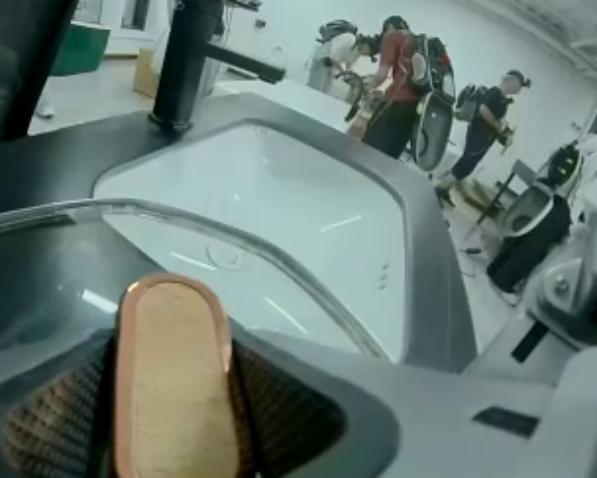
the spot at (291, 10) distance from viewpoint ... 377.2 cm.
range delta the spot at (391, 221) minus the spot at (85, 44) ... -162.0 cm.
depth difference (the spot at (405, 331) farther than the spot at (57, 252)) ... 11.8 cm.
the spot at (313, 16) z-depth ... 378.9 cm.
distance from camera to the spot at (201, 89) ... 35.1 cm.
